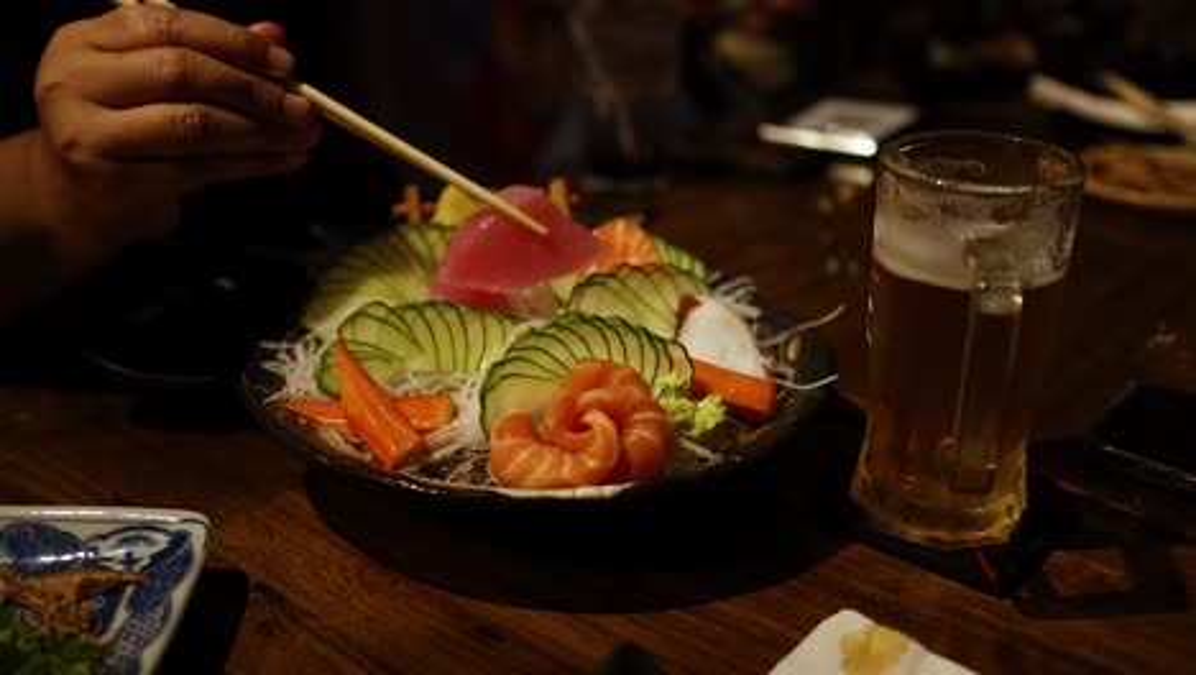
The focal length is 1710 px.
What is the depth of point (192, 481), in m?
0.789
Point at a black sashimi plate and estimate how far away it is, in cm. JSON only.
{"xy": [491, 494], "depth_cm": 67.8}
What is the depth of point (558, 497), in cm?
67.6
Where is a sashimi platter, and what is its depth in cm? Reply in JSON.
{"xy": [535, 359], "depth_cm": 74.7}
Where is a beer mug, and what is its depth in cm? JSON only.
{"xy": [959, 331], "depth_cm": 69.1}
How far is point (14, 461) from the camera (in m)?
0.805
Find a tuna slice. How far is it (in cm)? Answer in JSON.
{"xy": [514, 249], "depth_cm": 85.5}
